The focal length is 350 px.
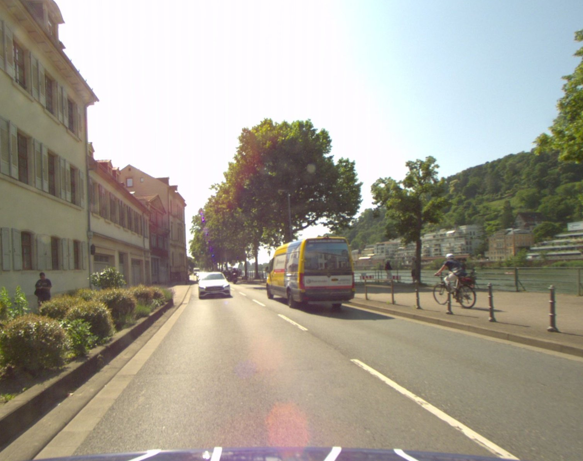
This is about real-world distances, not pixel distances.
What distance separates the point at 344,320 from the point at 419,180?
1656 centimetres

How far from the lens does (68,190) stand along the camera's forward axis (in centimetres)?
1520

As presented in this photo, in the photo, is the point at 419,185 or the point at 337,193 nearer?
the point at 419,185

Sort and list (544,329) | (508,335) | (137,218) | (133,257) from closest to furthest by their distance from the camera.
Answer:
(508,335)
(544,329)
(133,257)
(137,218)

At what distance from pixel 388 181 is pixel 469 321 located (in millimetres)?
15014

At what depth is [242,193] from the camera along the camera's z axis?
32382 millimetres

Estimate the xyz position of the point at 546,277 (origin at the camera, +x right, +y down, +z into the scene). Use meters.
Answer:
(9.74, 1.97, 16.18)

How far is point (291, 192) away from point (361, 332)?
20116 millimetres

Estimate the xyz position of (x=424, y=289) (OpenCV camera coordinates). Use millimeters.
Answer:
(7226, 3424, 21559)

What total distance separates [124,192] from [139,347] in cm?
2097

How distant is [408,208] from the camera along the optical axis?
22386 millimetres

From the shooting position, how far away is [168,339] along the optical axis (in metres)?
7.90

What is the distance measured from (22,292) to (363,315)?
12163mm

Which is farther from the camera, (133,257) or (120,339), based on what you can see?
(133,257)

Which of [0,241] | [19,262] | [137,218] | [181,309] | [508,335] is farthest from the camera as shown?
[137,218]

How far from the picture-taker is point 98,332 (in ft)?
18.6

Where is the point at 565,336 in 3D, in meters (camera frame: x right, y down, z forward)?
(5.31, 2.18, 8.11)

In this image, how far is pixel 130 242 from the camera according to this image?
26.5 m

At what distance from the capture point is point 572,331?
873 cm

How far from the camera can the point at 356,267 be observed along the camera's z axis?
1242 centimetres

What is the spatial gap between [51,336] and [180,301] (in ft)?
45.6

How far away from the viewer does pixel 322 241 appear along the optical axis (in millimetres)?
12283
